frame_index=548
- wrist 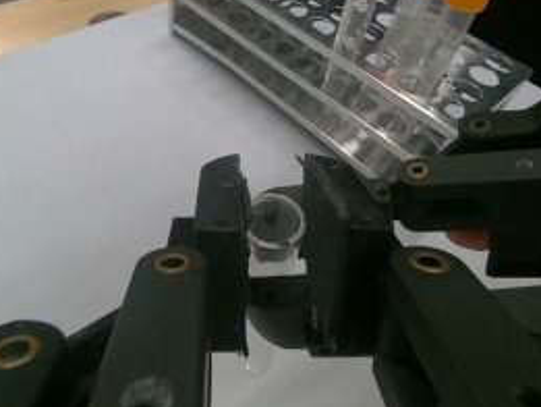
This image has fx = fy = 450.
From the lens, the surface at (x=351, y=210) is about 85 millimetres away.
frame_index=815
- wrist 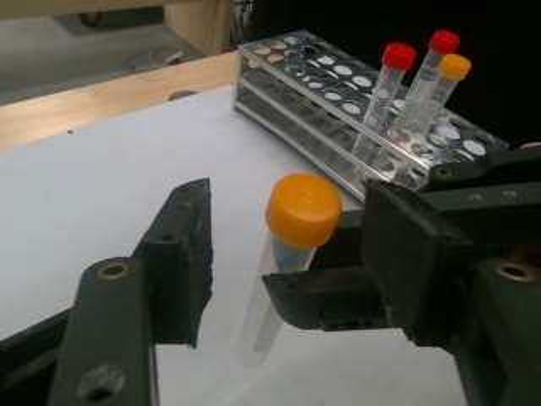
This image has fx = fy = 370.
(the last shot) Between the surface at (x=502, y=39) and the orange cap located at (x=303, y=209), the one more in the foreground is the orange cap located at (x=303, y=209).
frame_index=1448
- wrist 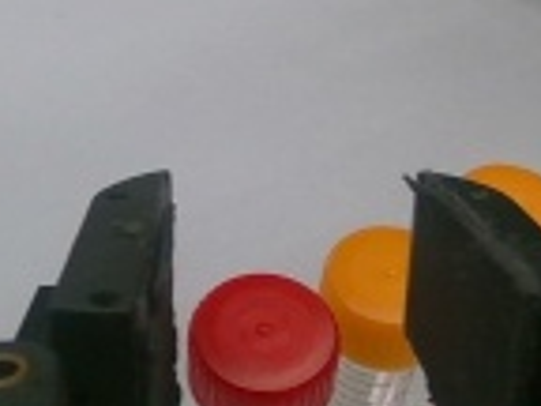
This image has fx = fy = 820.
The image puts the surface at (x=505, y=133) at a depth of 335 millimetres.
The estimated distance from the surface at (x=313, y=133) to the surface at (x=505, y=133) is 77 millimetres.
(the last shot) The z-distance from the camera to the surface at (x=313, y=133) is 327 millimetres.
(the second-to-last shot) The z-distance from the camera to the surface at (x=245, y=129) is 394 millimetres.
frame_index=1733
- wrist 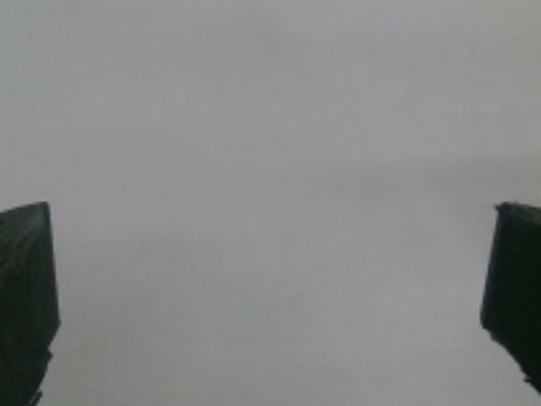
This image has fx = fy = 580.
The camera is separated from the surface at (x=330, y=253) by 215 millimetres.
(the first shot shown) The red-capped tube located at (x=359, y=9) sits 254 millimetres from the camera.
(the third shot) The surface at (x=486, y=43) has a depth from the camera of 377 millimetres.
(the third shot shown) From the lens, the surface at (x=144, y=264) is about 85 millimetres away.
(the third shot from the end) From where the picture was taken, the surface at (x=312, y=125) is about 343 millimetres away.
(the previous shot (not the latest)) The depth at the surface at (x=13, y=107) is 325 millimetres.
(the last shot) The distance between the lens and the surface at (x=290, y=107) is 272 millimetres.
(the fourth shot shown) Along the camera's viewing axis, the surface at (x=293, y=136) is 258 millimetres out.
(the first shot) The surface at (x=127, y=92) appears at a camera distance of 321 millimetres.
